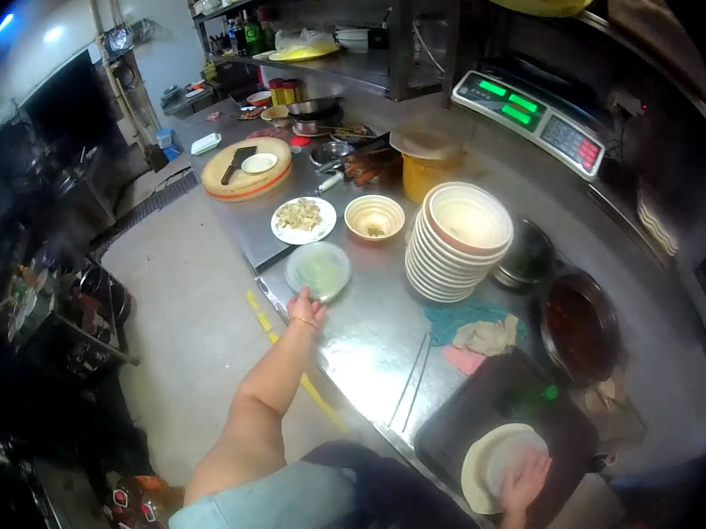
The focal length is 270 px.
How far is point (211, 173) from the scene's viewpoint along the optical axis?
97.8cm

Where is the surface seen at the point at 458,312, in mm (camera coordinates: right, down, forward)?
(297, 136, 717)

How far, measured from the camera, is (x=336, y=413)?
1.20 meters

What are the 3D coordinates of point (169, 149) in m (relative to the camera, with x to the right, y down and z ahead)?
(-2.259, -1.432, 2.562)

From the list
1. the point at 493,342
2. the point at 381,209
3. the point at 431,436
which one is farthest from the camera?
the point at 381,209

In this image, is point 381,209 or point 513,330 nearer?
point 513,330

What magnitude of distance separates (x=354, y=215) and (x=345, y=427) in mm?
1020

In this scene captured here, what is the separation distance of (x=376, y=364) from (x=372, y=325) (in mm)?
108

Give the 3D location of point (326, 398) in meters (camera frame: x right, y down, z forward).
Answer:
(-0.129, 0.665, 1.229)

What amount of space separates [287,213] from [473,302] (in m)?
0.66

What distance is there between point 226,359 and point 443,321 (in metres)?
1.25

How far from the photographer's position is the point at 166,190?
7.726 feet

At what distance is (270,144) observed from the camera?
1066mm

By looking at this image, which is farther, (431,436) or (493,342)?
(493,342)

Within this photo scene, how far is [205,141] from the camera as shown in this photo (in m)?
1.20

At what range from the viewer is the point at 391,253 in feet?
2.76

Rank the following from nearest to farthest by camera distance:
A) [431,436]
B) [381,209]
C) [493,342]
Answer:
[431,436] < [493,342] < [381,209]

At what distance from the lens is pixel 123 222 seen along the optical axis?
2.11 meters

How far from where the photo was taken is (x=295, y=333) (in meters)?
0.50

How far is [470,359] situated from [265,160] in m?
1.00

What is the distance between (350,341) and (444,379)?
266 mm

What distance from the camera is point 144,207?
218.3 centimetres

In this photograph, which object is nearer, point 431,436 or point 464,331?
point 431,436
